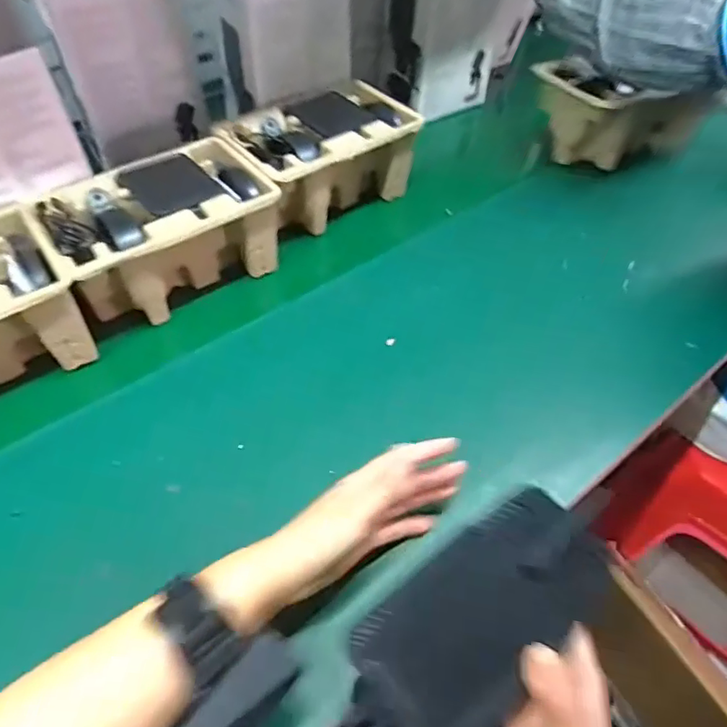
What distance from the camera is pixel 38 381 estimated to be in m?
0.537

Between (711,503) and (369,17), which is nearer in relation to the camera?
(711,503)

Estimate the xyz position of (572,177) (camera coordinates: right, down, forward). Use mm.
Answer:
(298, -266, 769)

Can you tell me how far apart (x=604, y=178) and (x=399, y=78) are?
35.8cm

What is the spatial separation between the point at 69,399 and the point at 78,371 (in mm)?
33

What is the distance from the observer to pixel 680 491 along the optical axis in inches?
31.91

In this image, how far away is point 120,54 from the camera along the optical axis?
0.645 metres

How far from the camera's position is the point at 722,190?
0.775 meters

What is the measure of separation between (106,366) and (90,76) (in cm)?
36.8

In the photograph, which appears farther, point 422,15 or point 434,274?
point 422,15

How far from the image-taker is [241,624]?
1.043 ft

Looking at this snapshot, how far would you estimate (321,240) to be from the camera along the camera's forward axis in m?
0.685

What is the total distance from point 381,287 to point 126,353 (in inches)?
11.39

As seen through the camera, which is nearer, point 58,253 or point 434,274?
point 58,253

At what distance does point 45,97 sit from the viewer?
1.661 feet

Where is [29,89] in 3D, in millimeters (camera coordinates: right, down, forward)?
(-305, -251, 493)

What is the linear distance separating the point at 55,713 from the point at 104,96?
66.7cm

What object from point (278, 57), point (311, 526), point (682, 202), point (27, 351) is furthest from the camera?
point (682, 202)

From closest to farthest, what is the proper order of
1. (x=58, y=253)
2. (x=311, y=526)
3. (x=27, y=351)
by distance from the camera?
(x=311, y=526) < (x=58, y=253) < (x=27, y=351)

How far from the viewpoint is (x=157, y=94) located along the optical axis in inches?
27.26

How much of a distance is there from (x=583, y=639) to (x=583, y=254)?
1.593ft

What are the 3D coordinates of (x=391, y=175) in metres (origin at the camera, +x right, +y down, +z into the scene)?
(0.038, -0.251, 0.719)

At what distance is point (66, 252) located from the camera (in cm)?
48.8
